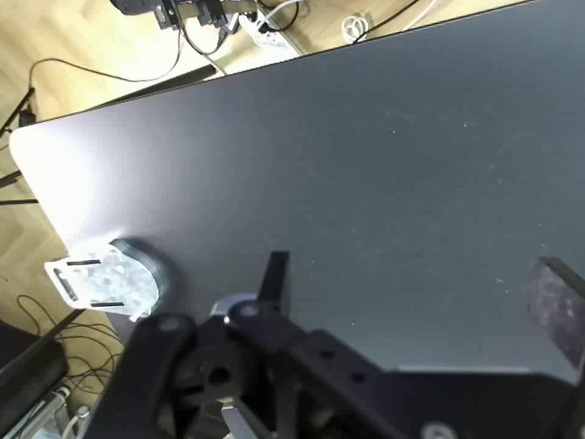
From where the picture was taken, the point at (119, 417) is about 8.3 centimeters away.
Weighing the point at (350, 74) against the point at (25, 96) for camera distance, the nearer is the point at (350, 74).
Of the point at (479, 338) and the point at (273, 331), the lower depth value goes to the point at (273, 331).
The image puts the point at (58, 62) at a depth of 179.2 centimeters.
